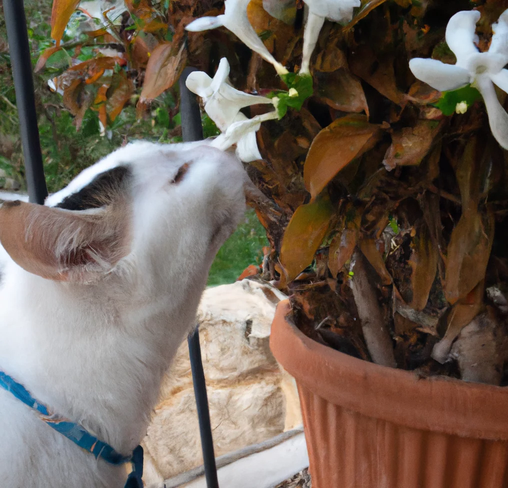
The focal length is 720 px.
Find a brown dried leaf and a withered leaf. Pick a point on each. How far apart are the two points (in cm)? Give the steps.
Brown dried leaf: pixel (468, 253), depth ~ 36.6 cm
Withered leaf: pixel (422, 267), depth ~ 39.7 cm
Gap across the image ~ 1.8 cm
Depth gap = 39.7 - 36.6 = 3.1 cm
Distance = sqrt(gap across the image**2 + depth gap**2) = sqrt(1.8**2 + 3.1**2) = 3.6 cm
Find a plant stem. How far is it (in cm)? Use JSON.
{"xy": [370, 314], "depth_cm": 44.1}
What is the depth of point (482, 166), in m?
0.36
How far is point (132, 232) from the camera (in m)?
0.41
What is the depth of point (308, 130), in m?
0.38
